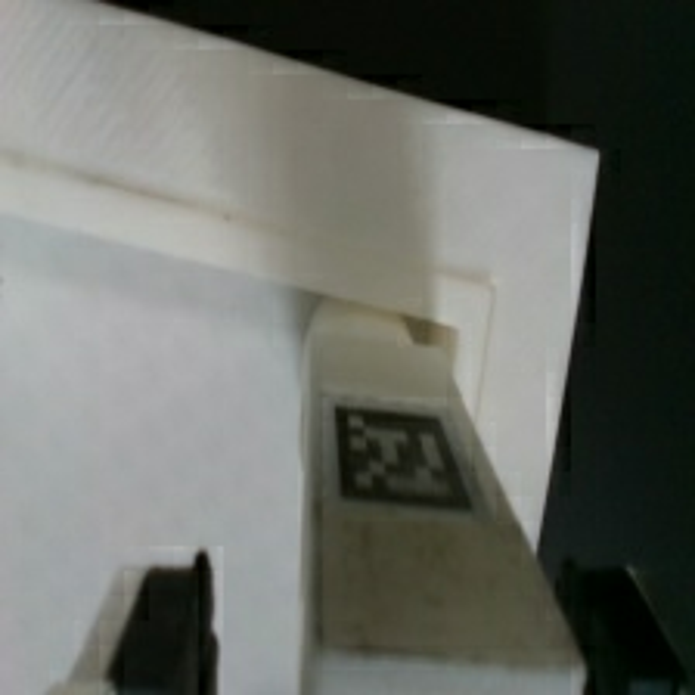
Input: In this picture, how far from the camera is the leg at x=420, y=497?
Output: About 7.2cm
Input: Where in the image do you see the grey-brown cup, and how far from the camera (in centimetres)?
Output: Not in frame
